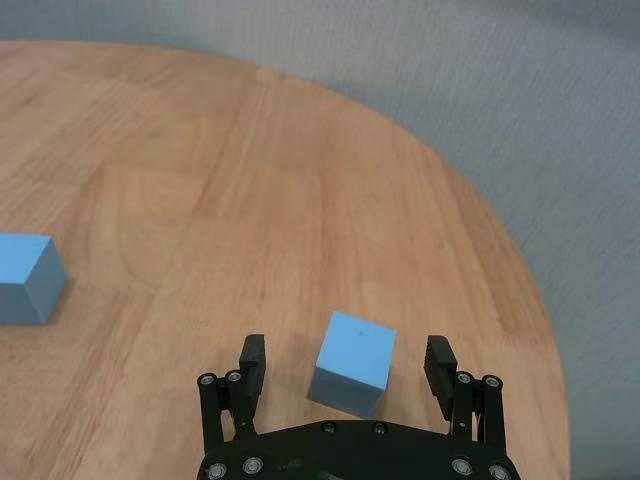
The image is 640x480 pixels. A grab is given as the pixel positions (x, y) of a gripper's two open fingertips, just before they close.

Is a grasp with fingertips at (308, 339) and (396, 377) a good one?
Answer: Yes

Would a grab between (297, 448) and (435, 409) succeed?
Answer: No

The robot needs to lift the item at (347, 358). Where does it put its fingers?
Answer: [[293, 355], [400, 393]]

